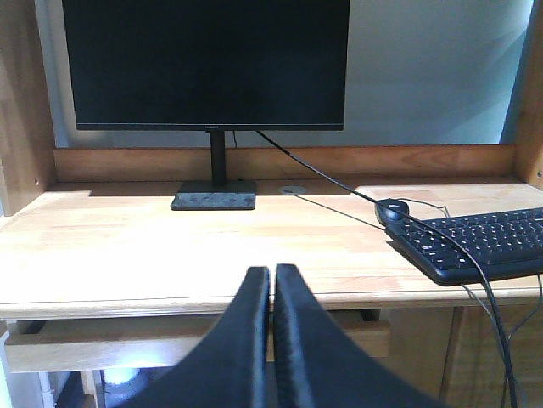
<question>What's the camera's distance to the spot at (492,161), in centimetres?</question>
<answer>Close to 109.8 cm.</answer>
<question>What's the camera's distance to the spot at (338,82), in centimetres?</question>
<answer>Close to 85.7 cm.</answer>
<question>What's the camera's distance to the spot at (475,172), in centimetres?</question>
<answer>Close to 110.2 cm.</answer>
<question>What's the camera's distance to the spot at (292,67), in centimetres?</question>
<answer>Close to 84.4 cm.</answer>
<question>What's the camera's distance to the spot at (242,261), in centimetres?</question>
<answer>Close to 65.3 cm.</answer>
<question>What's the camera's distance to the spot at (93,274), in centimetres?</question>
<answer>Close to 61.0 cm.</answer>
